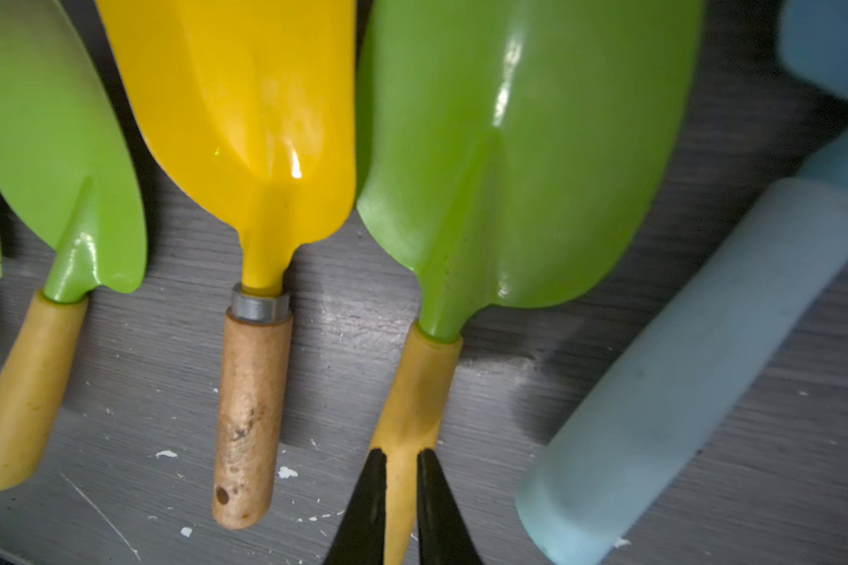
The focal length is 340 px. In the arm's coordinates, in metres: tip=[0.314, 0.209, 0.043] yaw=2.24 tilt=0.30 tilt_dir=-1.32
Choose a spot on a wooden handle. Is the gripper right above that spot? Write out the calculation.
Wooden handle: at (256, 348)
Spot straight below the gripper: (412, 456)
Offset right in the picture ≈ -0.052 m
Offset up in the picture ≈ 0.023 m
Picture right, in the arm's axes = (cos(yaw), sin(yaw)) = (cos(2.24), sin(2.24)) = (-0.620, 0.784)
Picture up, in the arm's axes = (-sin(yaw), cos(yaw)) = (-0.784, -0.620)
Move = offset right · picture right + offset up · picture up = -0.052 · (-0.620, 0.784) + 0.023 · (-0.784, -0.620) = (0.014, -0.055) m
New position = tip + move = (0.314, 0.209) + (0.014, -0.055) = (0.328, 0.154) m
Length of the move = √(0.014² + (-0.055)²) = 0.057 m
Lined up (within 0.02 m)? 0.057 ≥ 0.02, so no
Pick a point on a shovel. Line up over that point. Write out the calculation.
Shovel: at (60, 162)
Spot straight below the gripper: (412, 456)
Offset right in the picture ≈ -0.137 m
Offset up in the picture ≈ 0.074 m
Picture right, in the arm's axes = (cos(yaw), sin(yaw)) = (cos(2.24), sin(2.24)) = (-0.620, 0.784)
Picture up, in the arm's axes = (-sin(yaw), cos(yaw)) = (-0.784, -0.620)
Move = offset right · picture right + offset up · picture up = -0.137 · (-0.620, 0.784) + 0.074 · (-0.784, -0.620) = (0.027, -0.153) m
New position = tip + move = (0.314, 0.209) + (0.027, -0.153) = (0.341, 0.056) m
Length of the move = √(0.027² + (-0.153)²) = 0.155 m
Lined up before the move (within 0.02 m)? 0.155 ≥ 0.02, so no
